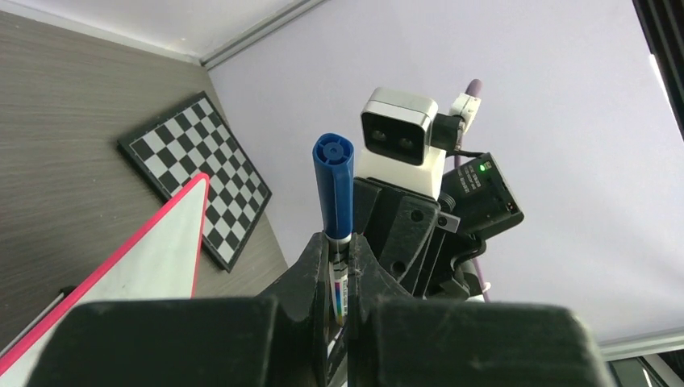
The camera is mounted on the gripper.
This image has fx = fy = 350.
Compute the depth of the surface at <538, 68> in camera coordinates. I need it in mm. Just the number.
742
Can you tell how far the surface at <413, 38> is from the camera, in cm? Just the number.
79.3
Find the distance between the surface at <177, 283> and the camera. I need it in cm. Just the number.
45.7
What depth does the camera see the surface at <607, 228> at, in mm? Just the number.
763
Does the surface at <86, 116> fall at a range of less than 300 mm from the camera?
no
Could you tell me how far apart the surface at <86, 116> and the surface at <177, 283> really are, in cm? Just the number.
33.0
